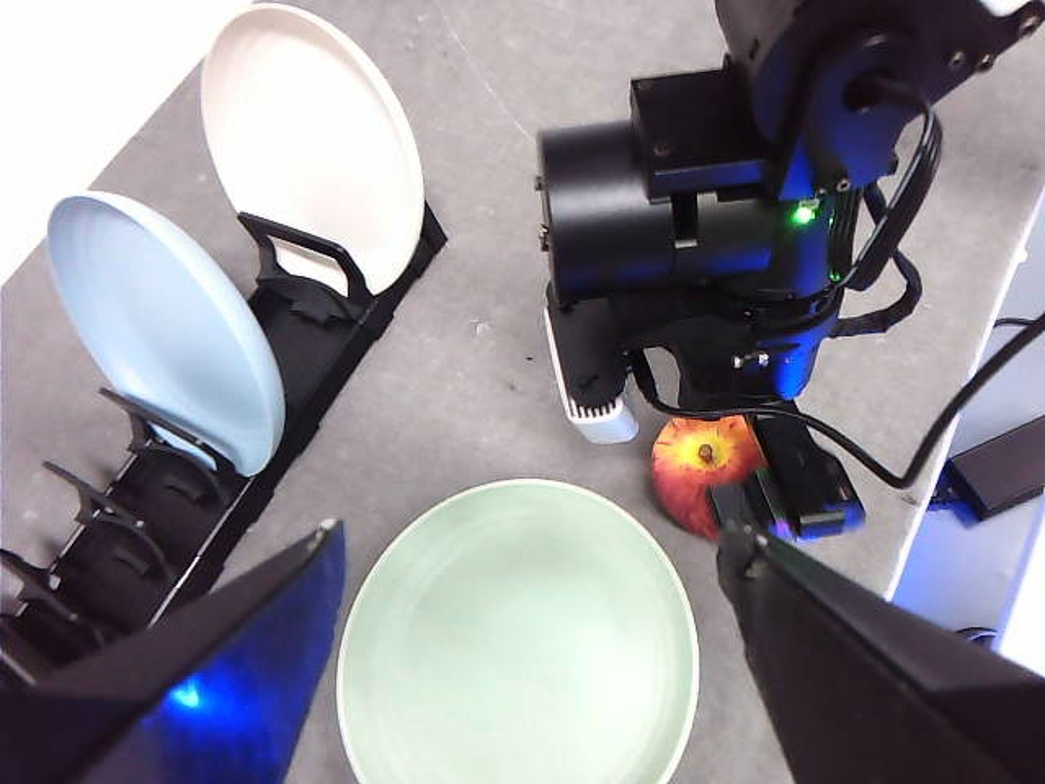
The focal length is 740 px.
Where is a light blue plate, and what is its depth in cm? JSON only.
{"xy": [160, 319], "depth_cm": 49.4}
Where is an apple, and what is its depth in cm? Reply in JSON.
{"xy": [702, 456], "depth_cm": 38.2}
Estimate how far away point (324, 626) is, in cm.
11.8
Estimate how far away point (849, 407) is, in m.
0.436
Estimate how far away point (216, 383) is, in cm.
48.8
